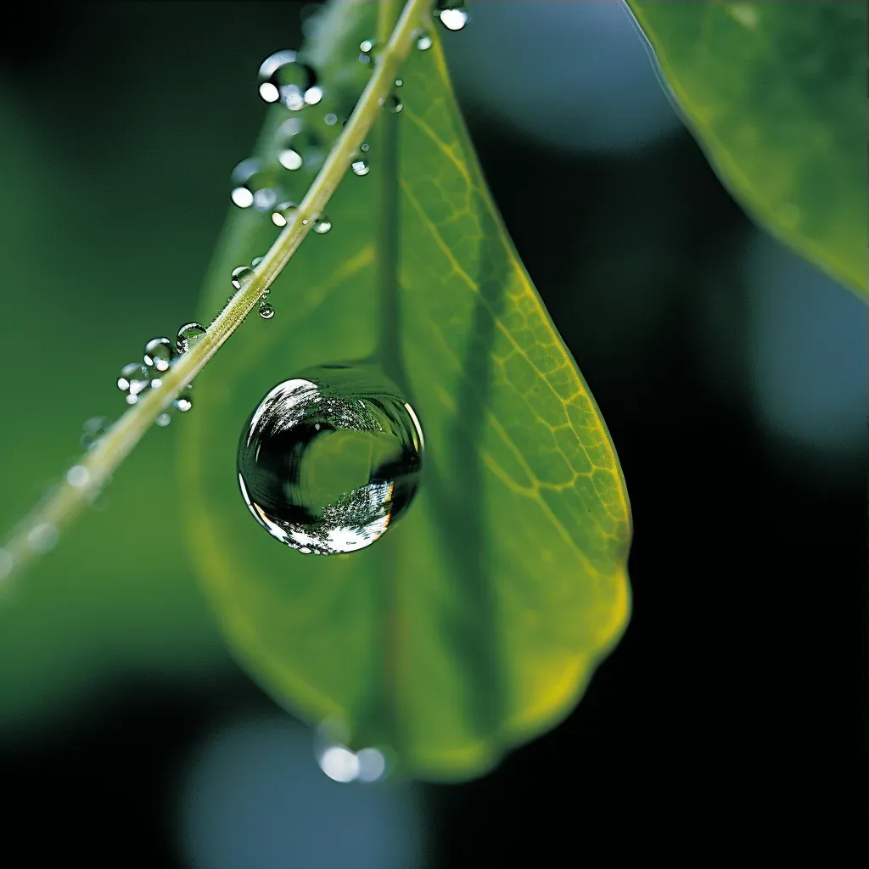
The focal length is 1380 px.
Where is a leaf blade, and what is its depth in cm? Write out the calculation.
Pixel: (479, 501)
Endpoints: (417, 52), (442, 776)
Span in the image = √((442 − 417)² + (776 − 52)²) = 724 px
Physical span ≈ 2.0 cm
Distance from the camera = focal length × physical span / span in the image = 1380 × 2.0 / 724 = 3.8 cm
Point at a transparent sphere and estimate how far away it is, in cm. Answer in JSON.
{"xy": [330, 459], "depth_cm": 3.4}
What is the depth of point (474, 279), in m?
0.034
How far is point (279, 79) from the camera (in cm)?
3.3
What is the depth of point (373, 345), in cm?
3.7
